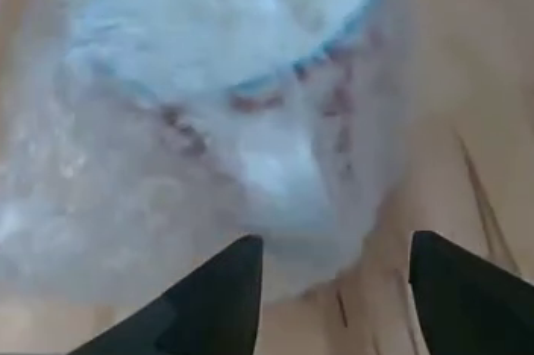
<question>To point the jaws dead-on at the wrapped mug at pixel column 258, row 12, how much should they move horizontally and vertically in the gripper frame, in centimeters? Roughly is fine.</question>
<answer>2 centimeters left and 5 centimeters up.</answer>
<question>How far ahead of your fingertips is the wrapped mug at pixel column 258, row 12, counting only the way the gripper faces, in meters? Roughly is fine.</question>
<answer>0.05 meters.</answer>
